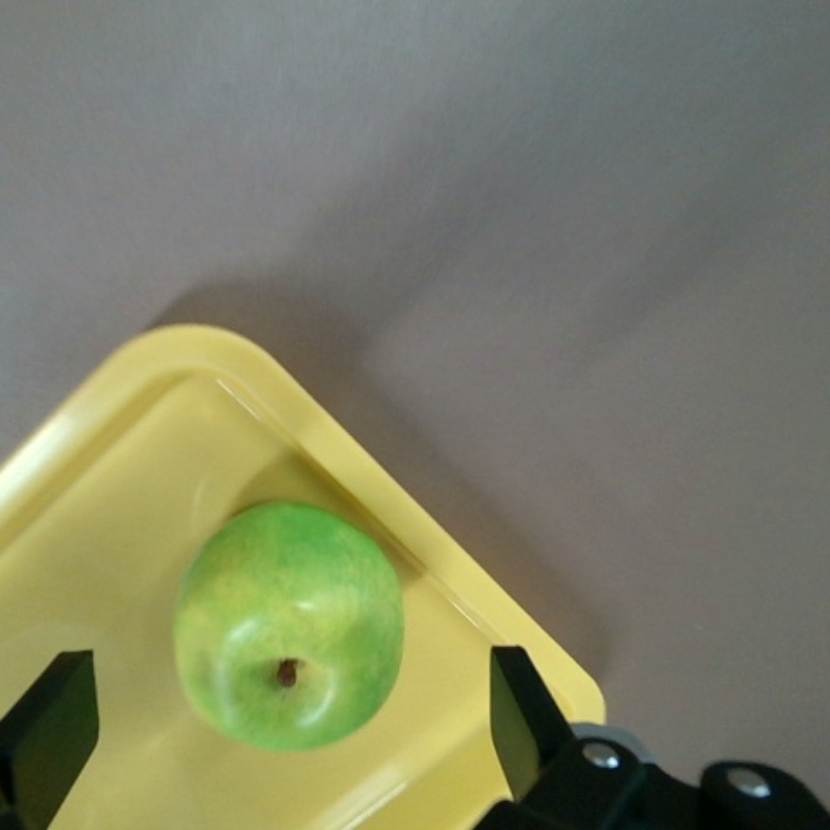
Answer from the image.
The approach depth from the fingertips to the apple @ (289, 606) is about 4.1 cm.
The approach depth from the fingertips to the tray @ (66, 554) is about 10.1 cm.
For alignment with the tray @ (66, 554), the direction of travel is left.
